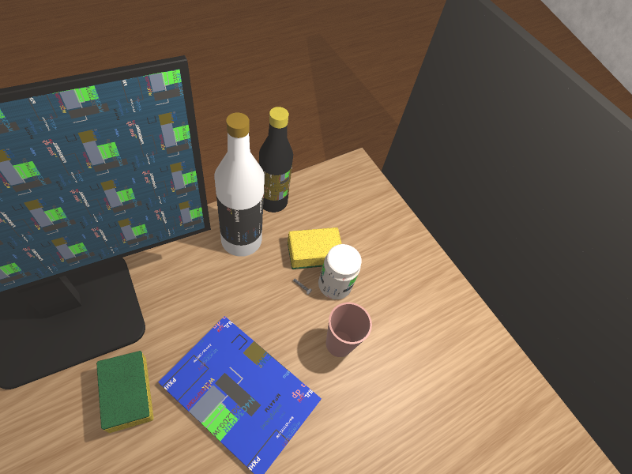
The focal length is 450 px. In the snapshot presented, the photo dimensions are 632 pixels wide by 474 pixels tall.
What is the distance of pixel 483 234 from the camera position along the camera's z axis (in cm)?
92.9

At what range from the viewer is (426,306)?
81.9cm

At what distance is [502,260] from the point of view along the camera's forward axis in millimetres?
910

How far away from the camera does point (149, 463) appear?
63.4 centimetres

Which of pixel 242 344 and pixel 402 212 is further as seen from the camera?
pixel 402 212

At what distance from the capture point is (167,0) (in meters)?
2.39

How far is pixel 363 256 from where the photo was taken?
0.86m

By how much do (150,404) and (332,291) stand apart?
1.092 feet

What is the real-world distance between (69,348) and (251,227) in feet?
1.11

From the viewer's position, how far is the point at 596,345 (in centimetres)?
78.5

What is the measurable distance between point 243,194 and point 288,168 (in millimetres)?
148

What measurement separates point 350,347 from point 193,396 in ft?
0.81

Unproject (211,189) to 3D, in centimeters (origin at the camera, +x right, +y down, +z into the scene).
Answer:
(-41.7, -19.0, 178.0)

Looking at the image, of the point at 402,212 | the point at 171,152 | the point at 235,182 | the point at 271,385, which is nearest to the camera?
the point at 171,152

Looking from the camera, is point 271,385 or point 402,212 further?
point 402,212

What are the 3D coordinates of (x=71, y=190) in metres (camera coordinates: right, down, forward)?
(-0.277, -0.052, 0.507)

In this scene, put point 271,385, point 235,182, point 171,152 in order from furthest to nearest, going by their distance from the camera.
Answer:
point 271,385 → point 235,182 → point 171,152

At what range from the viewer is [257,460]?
643 millimetres

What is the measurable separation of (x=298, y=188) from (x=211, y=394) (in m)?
0.44

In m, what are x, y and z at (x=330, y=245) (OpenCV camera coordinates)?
(0.027, 0.015, 0.816)

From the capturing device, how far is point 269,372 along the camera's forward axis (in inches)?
27.97

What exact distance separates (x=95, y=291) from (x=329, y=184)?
1.586 feet
